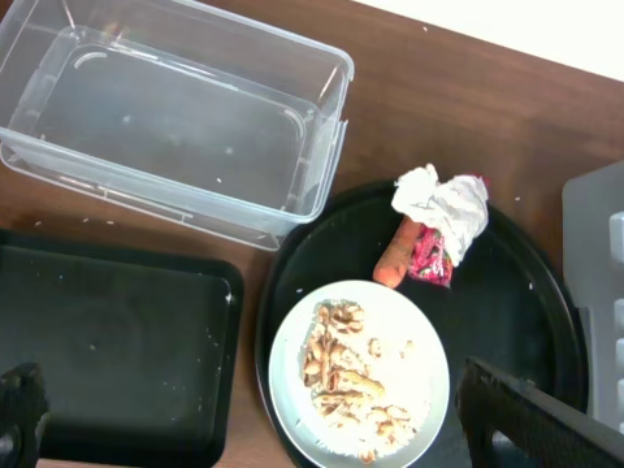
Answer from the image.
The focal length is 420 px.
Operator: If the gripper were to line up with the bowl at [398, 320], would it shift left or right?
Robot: right
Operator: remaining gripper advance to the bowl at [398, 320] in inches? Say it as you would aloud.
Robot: twelve inches
